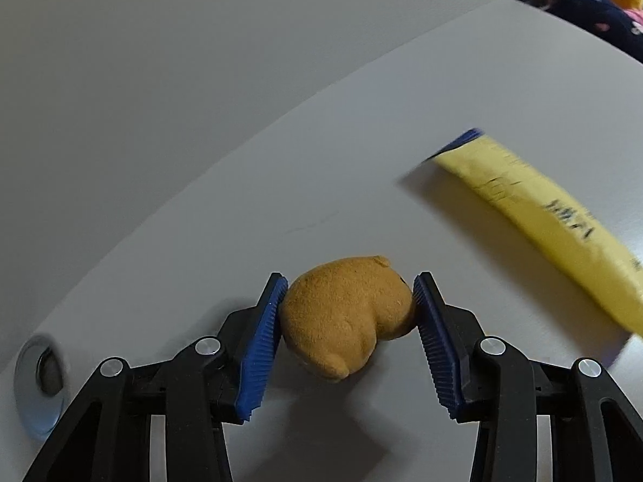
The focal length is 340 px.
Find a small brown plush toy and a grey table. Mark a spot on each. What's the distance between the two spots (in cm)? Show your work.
Small brown plush toy: at (351, 313), depth ≈ 9.4 cm
Grey table: at (297, 189), depth ≈ 17.4 cm
Difference across the image ≈ 5.0 cm
Depth difference = 17.4 - 9.4 = 8.0 cm
Distance = √(difference across the image² + depth difference²) = √(5.0² + 8.0²) = 9.4 cm
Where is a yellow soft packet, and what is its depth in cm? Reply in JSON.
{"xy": [551, 226], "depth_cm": 12.5}
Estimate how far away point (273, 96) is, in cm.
19.5
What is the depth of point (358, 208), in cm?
16.5
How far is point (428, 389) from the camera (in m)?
0.114
